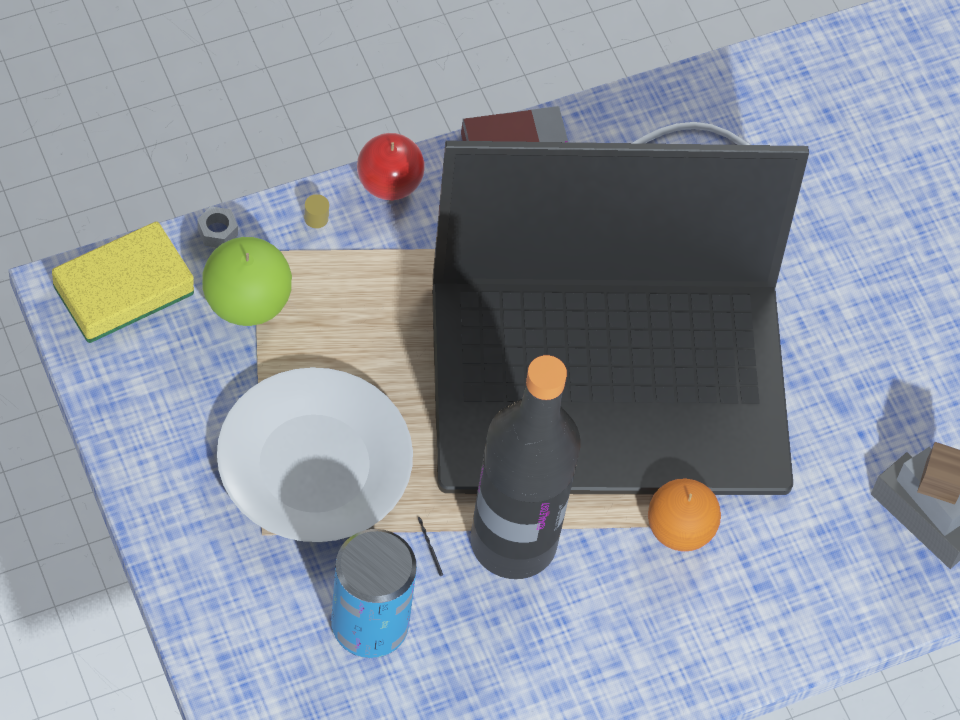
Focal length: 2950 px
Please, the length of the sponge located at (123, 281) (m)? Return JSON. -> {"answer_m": 0.11}
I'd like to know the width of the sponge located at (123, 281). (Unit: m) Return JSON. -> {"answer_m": 0.07}
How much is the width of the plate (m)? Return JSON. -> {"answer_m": 0.17}
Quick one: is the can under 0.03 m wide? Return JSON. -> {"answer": false}
